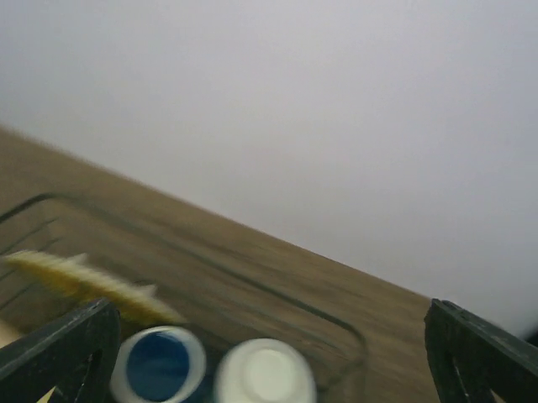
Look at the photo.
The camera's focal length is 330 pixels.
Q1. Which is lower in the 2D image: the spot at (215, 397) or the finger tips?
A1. The spot at (215, 397) is lower in the 2D image.

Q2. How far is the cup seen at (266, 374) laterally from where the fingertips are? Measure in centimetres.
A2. My estimate is 0.5 cm left.

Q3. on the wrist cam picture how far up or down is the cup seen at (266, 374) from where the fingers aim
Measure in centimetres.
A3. Roughly 20.6 cm down.

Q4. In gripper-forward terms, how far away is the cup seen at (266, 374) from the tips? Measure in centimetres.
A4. Roughly 13.8 cm ahead of the tips.

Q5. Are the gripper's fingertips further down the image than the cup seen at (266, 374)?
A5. No.

